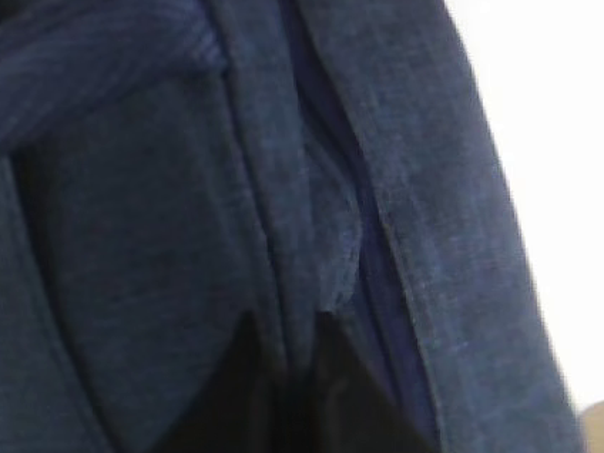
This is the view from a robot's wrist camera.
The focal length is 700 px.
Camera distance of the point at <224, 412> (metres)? Maybe 0.087 m.
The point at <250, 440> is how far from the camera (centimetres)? I'd estimate 8.1 cm.
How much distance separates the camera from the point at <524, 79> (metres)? It's roughly 0.468 m from the lens.
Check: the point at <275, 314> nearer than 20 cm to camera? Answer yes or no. Yes.
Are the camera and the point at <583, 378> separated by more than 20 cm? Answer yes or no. Yes.
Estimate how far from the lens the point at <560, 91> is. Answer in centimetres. It's roughly 48.0 cm from the lens.
